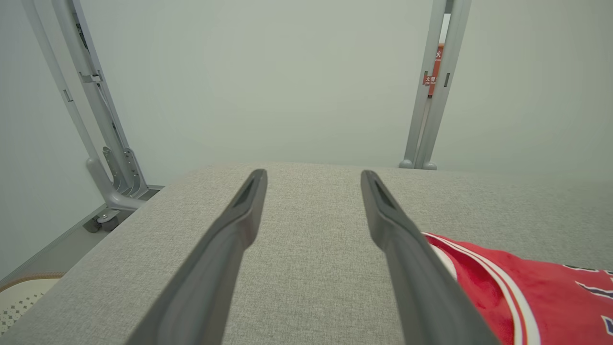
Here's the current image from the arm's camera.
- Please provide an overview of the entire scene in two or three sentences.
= The view looks past two dark gripper fingers towards a grey, fabric-like surface backed by pale panels with grey metal supports. A piece of red fabric with white stripes lies at the lower right. Part of a light-coloured, perforated container is visible at the lower left.
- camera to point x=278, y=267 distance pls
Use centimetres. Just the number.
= 24.1
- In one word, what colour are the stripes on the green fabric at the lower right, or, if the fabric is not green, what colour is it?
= Red
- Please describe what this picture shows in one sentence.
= A two-fingered gripper is held over a grey textured surface, with a red fabric item bearing white stripes at the lower right and a pale wall or panel behind.
